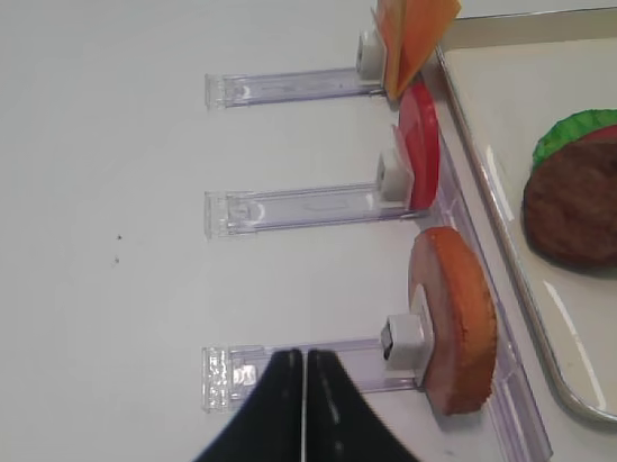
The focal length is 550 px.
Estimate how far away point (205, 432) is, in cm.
30.1
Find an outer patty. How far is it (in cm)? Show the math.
Location: (592, 196)
Edge pixels: (590, 142), (590, 266)
Size in pixels = 266 − 142 = 124 px
Actual size ≈ 7.7 cm
Distance = focal length × actual size / size in pixels = 550 × 7.7 / 124 = 34.2 cm
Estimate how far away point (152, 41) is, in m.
0.498
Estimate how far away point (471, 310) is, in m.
0.235
